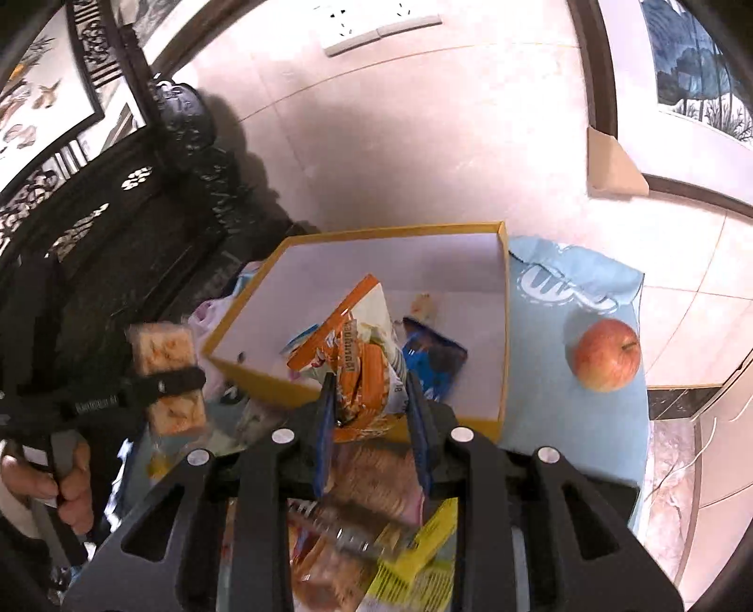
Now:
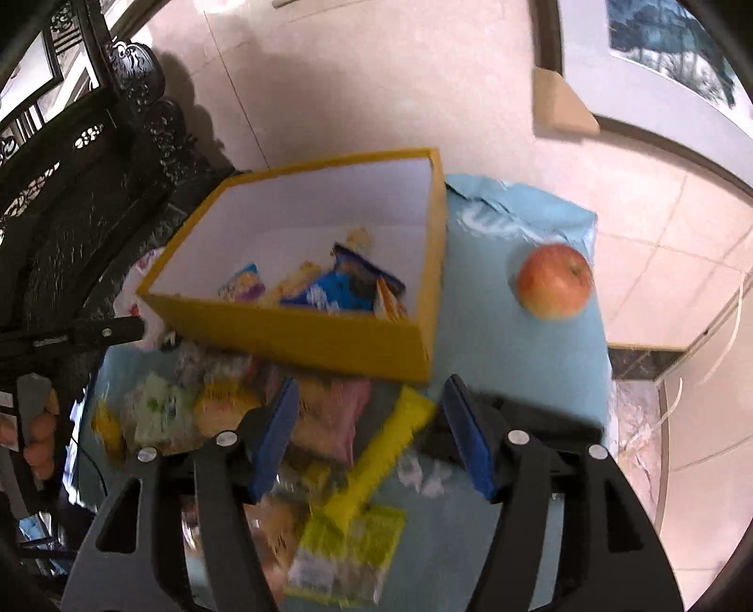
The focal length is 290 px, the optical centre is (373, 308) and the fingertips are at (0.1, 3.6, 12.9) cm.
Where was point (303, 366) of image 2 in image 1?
[376, 436]
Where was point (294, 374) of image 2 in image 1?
[367, 443]
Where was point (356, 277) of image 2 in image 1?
[432, 353]
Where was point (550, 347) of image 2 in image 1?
[601, 419]
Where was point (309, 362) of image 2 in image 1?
[383, 433]
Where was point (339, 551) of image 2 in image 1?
[402, 599]
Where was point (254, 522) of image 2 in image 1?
[324, 573]
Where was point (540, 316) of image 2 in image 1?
[594, 388]
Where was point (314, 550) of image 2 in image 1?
[380, 598]
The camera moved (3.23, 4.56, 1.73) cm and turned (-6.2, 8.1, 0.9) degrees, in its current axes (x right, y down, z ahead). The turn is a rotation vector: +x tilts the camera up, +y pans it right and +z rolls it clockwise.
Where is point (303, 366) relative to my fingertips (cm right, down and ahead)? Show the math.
Same point in image 1: (376, 436)
Lens distortion: too large to triangulate
Estimated depth ≈ 27.3 cm
Right of the camera ≈ -6.8 cm
Down from the camera ≈ 5.7 cm
From the fingertips = (right, down, depth) − fingertips = (-6.8, 5.7, 27.3) − (0.1, 3.6, 12.9) = (-6.9, 2.1, 14.4) cm
Between the fingers? no
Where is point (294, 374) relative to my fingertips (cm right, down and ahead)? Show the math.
Same point in image 1: (367, 443)
Lens distortion: too large to triangulate
Estimated depth ≈ 26.7 cm
Right of the camera ≈ -7.6 cm
Down from the camera ≈ 6.4 cm
From the fingertips = (right, down, depth) − fingertips = (-7.6, 6.4, 26.7) − (0.1, 3.6, 12.9) = (-7.7, 2.8, 13.8) cm
Between the fingers? no
